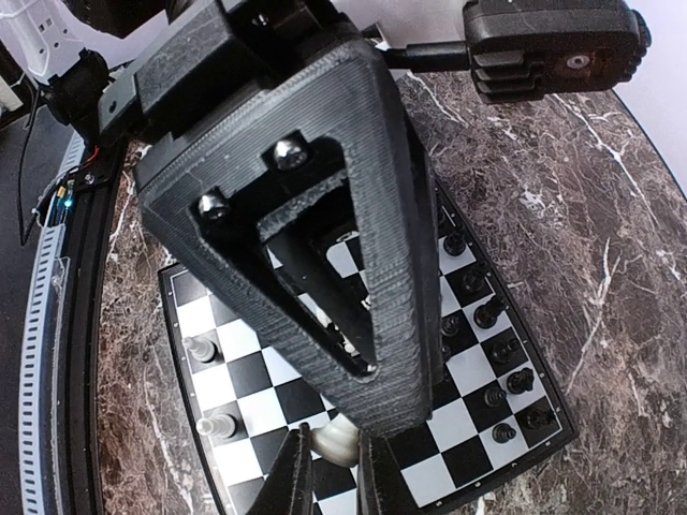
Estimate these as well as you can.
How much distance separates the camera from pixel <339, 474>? Approximately 73 millimeters.
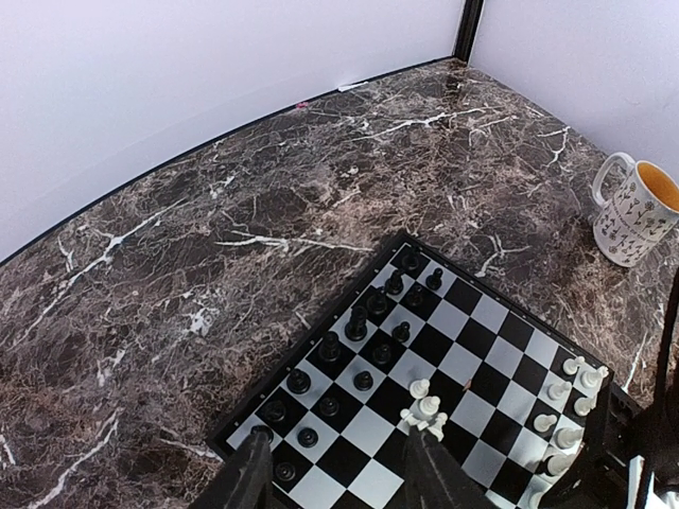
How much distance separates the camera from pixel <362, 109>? Approximately 544 millimeters.
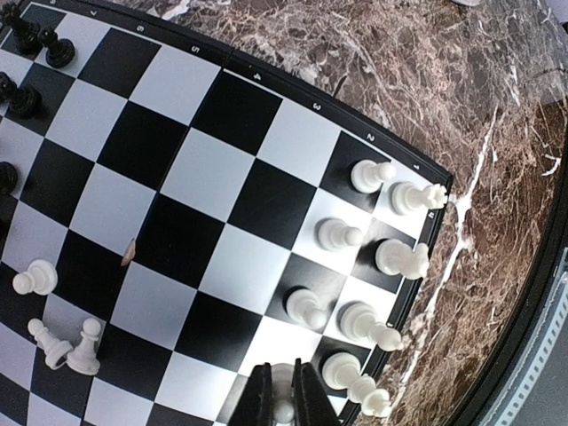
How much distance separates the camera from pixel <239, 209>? Approximately 130 millimeters.
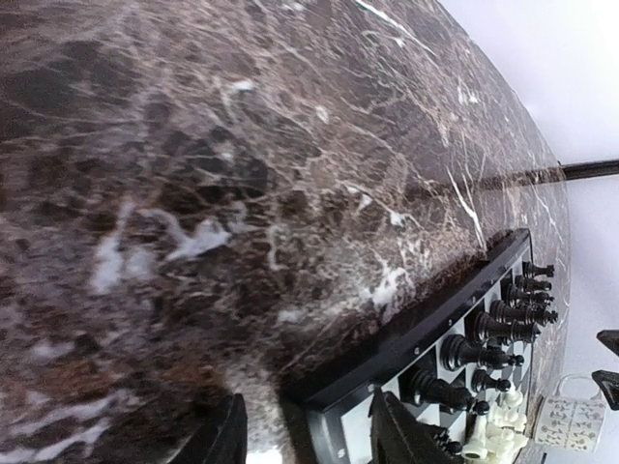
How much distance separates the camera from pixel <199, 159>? Approximately 99 millimeters.
